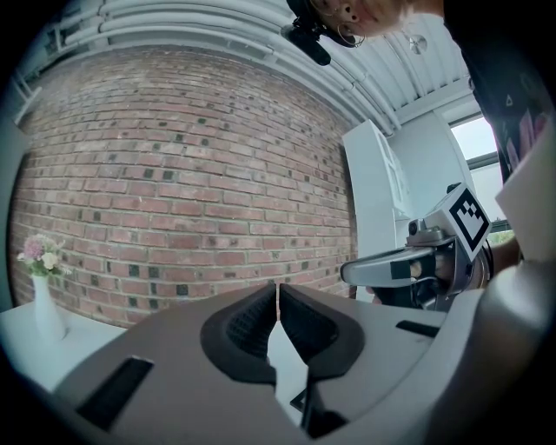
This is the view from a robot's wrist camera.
<question>What's the distance to the spot at (x=383, y=131) from the camera position? Report lengths in centimetres. No need to be exact.</question>
<answer>142 centimetres</answer>
<question>How far back from the lens is the spot at (x=337, y=162)? Report lengths in centimetres. No need to be exact.</question>
<answer>95 centimetres</answer>
<question>How much farther than the spot at (x=170, y=201) is the spot at (x=340, y=129) from the camera? Report lengths in centimetres. No need to be exact.</question>
<answer>71 centimetres</answer>
<question>Which sits closer to the camera, the spot at (x=367, y=185) or the spot at (x=233, y=191), in this frame?</question>
<answer>The spot at (x=233, y=191)</answer>
